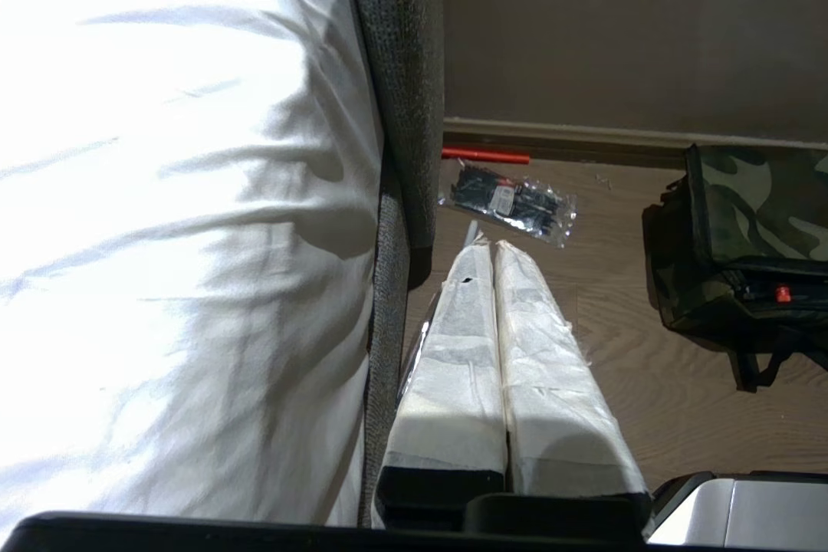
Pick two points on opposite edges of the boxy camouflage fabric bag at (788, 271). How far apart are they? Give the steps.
Real size ~ 30.2 cm
Opposite edges: (788, 148), (788, 357)
Size in the image = 357 - 148 = 209 px
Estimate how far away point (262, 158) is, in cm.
22.2
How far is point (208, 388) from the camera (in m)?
0.185
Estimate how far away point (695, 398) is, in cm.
73.2
